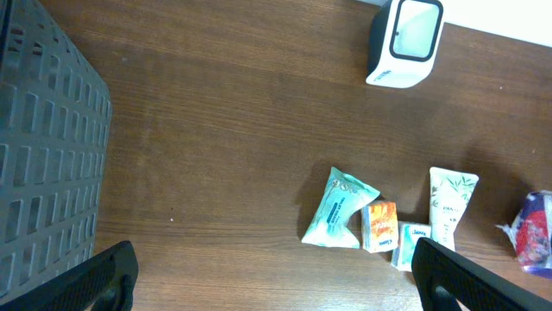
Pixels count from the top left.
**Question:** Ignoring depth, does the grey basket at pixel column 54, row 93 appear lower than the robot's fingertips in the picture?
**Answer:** no

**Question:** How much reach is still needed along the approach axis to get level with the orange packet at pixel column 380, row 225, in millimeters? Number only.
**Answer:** 275

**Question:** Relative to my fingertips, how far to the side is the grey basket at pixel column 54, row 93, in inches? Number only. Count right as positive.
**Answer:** -6.9

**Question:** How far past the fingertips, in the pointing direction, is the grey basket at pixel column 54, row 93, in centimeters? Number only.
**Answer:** 14.8

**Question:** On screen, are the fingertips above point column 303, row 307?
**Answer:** yes

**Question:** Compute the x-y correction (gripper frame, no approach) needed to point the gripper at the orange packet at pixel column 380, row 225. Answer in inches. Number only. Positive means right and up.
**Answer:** 6.4, -8.6

